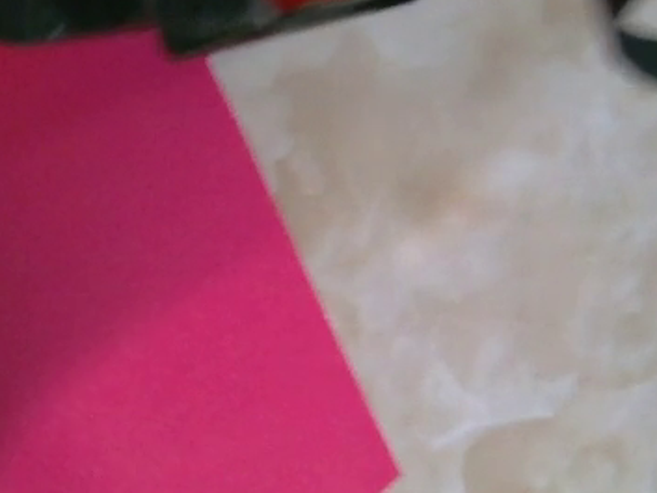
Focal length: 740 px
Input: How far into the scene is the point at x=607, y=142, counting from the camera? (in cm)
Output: about 22.3 centimetres
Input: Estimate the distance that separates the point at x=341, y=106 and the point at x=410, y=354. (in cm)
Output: about 6.3 centimetres
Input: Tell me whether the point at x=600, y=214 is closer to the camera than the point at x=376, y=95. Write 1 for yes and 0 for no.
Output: 0
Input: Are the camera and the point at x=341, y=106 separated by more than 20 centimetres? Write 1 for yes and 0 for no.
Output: 0
